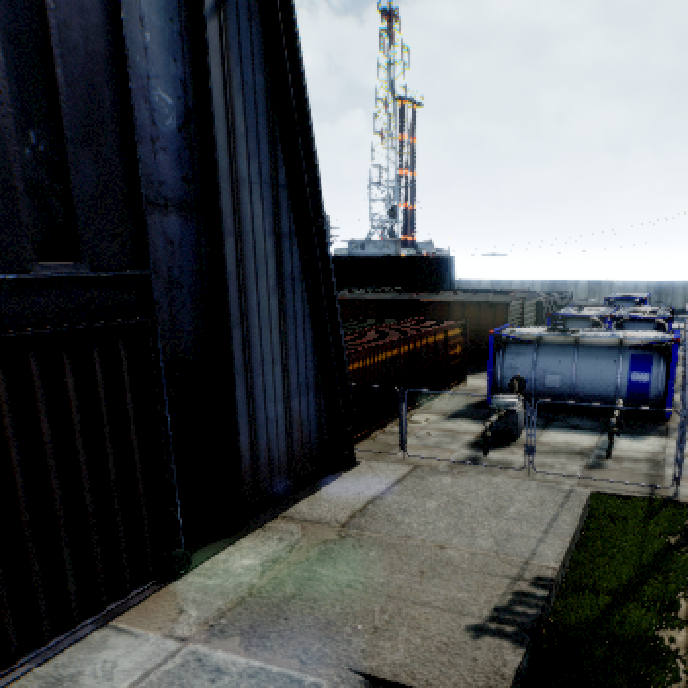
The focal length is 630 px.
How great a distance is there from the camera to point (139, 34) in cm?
1041

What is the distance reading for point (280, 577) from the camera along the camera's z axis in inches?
410

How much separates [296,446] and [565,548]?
6.40 m

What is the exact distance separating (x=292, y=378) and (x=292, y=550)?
13.4 feet

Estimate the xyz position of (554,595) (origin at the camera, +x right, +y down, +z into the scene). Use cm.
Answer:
(362, 434, 995)

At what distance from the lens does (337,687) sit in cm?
749

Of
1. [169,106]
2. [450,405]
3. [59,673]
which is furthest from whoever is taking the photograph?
[450,405]

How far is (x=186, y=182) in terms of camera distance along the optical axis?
1126 cm

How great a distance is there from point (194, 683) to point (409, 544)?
194 inches

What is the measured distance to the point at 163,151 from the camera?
10.8 m

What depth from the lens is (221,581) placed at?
10.4m

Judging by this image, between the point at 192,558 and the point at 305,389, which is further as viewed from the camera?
the point at 305,389

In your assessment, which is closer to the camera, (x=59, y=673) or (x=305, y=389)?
(x=59, y=673)

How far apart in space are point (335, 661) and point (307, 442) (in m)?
7.11

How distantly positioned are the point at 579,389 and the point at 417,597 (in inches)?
616

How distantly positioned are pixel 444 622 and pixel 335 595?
191cm

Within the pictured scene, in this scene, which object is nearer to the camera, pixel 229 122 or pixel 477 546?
pixel 477 546

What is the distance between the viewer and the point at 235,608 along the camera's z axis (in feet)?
31.1

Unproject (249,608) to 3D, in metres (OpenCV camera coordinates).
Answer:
(-1.47, 4.17, 9.46)

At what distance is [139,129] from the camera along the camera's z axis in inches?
409

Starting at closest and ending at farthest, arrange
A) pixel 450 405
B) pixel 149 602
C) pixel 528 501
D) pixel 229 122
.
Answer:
pixel 149 602
pixel 229 122
pixel 528 501
pixel 450 405

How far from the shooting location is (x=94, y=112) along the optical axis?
9504mm

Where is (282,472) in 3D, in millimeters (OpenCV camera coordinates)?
(-1335, 2932, 13893)
